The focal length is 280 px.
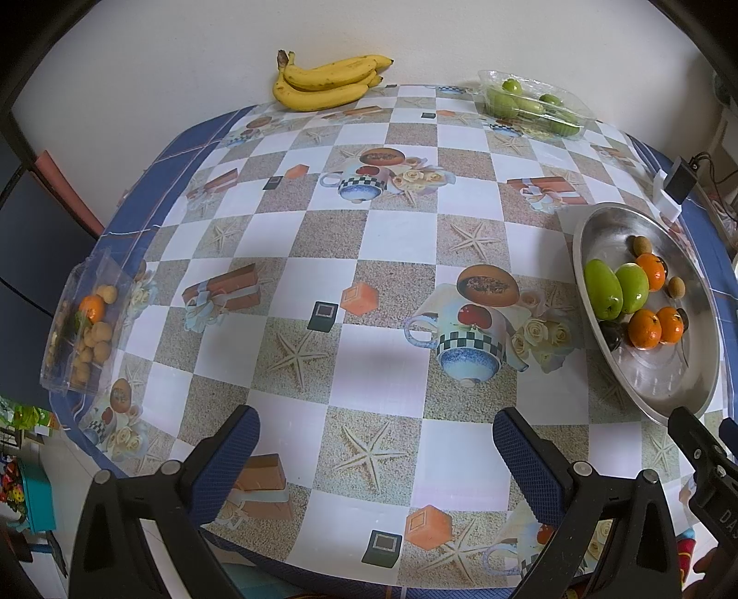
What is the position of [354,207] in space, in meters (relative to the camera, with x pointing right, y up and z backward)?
(-0.020, 0.118, -0.268)

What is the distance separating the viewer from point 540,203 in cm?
24.8

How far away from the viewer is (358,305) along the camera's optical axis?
0.732ft

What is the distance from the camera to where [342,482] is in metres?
0.170

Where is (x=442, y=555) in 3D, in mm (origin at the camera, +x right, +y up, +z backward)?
(46, -155, -140)

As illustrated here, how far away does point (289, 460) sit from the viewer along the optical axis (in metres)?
0.180

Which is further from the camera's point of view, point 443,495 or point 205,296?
point 205,296

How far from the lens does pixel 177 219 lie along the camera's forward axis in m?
0.313

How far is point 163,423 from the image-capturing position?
20.0 centimetres

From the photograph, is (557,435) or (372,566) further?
(557,435)

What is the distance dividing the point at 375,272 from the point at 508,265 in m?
0.116

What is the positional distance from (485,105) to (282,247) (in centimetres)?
41.3

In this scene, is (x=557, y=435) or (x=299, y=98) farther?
(x=299, y=98)

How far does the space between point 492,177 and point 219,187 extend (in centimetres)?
35.6

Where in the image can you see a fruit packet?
(85, 323)

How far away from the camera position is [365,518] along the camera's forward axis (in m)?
0.157

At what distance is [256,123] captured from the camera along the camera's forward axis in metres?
0.397

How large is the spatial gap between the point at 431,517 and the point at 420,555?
0.103ft
